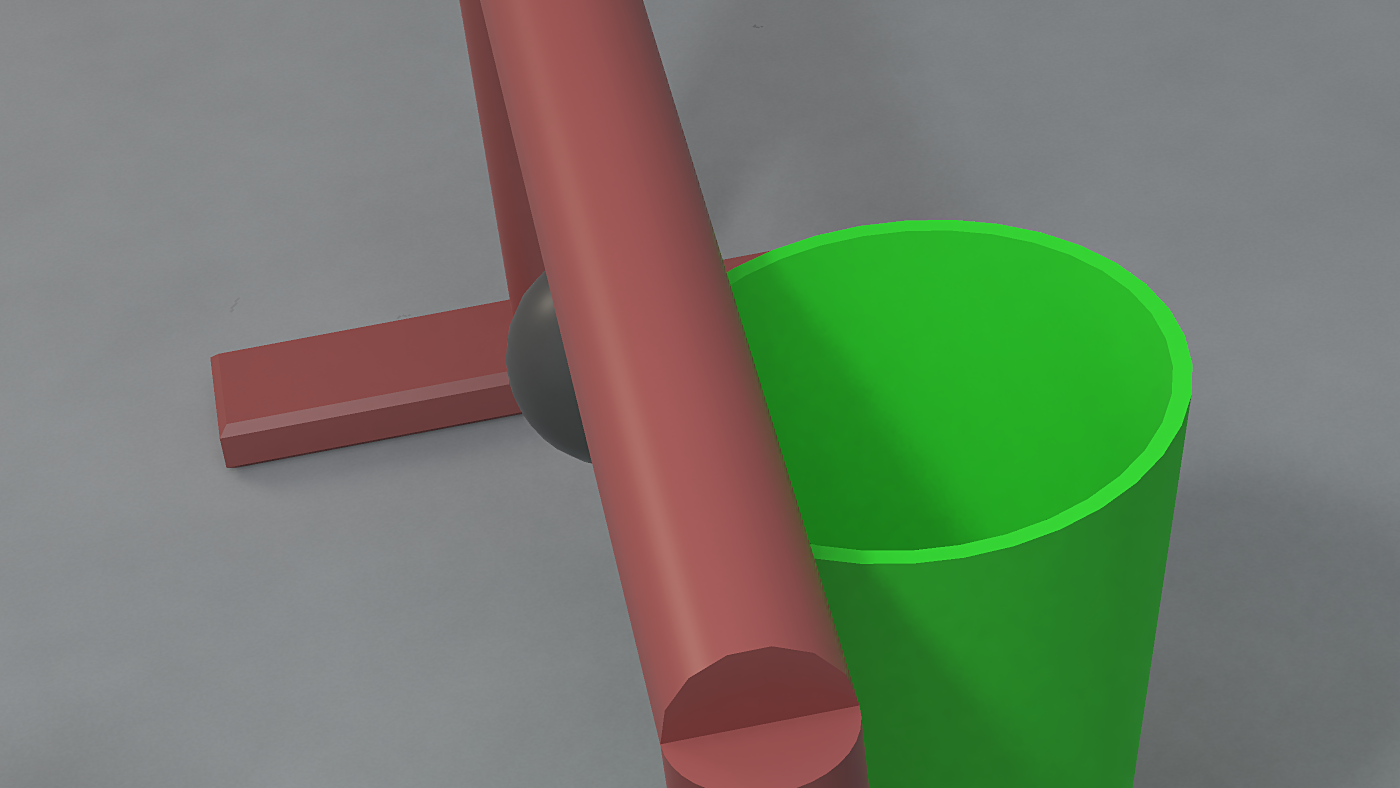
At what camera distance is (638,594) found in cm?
53.6

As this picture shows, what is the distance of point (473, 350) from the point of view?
0.85 metres

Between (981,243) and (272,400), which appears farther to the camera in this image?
(272,400)

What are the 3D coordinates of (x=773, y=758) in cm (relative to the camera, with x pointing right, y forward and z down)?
(1.0, 51.6, 4.8)

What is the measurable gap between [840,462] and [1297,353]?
209 millimetres

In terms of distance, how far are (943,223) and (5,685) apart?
0.833 feet

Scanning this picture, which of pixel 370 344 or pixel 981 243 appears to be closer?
pixel 981 243

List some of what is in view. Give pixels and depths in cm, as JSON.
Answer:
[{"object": "cup", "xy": [969, 443], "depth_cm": 65.7}]

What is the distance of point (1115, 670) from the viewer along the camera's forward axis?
0.61 metres

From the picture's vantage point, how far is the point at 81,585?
819mm

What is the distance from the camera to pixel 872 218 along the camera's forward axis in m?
0.89

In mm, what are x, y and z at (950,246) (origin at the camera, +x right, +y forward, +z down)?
(41, 640, -24)

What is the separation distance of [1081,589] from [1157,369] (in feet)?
0.15

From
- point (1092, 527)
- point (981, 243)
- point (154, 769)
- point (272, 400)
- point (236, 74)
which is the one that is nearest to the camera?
point (1092, 527)

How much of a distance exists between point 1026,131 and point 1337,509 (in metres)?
0.16

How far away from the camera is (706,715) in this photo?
20.43 inches

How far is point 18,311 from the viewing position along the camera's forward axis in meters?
0.90

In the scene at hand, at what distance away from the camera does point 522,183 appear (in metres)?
0.82
